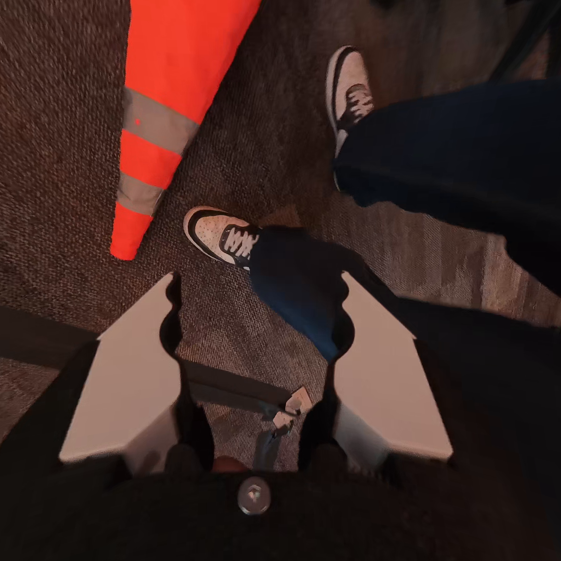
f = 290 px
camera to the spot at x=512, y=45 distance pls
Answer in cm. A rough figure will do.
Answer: 72
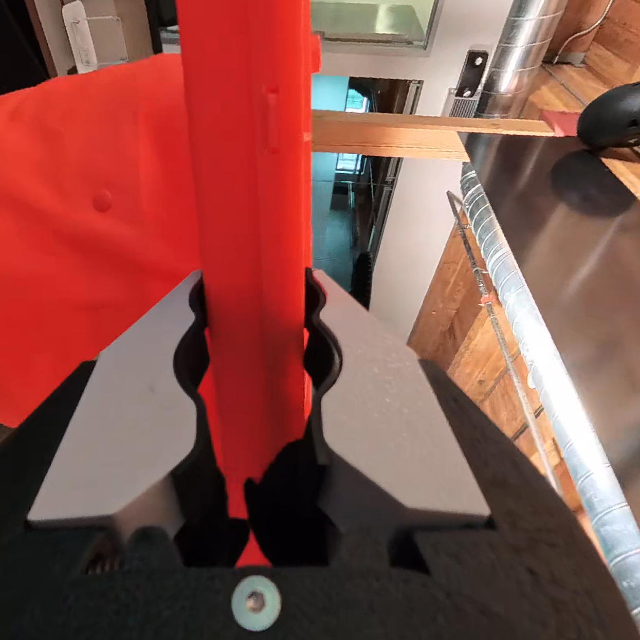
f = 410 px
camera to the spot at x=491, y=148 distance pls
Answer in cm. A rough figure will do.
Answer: 214
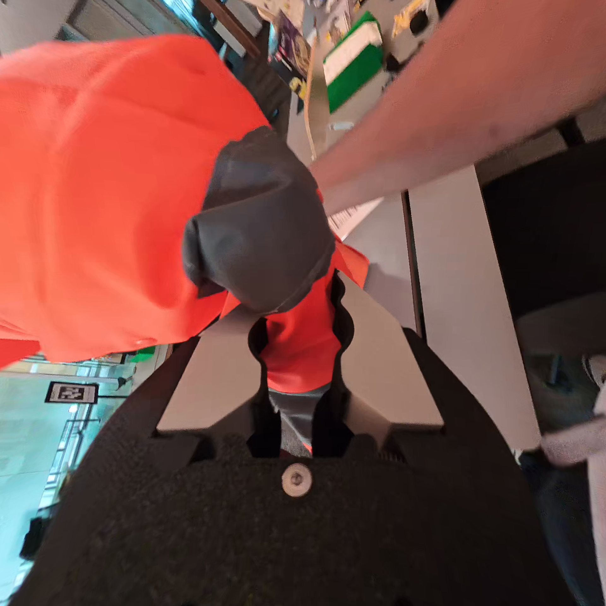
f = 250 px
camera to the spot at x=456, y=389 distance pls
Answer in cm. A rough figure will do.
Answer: 7
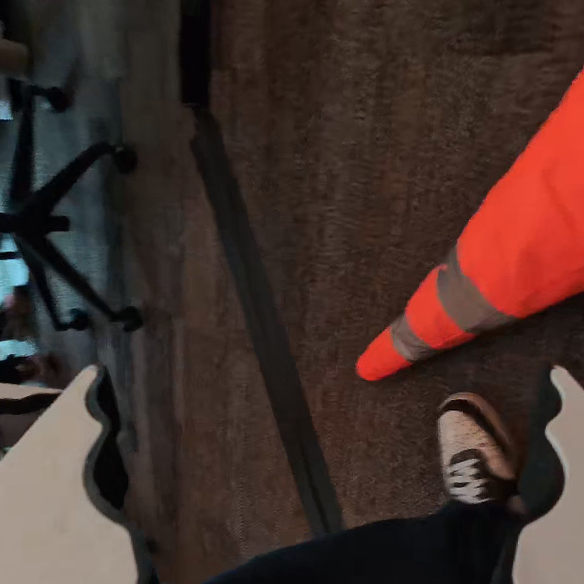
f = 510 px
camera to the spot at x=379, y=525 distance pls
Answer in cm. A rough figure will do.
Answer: 33
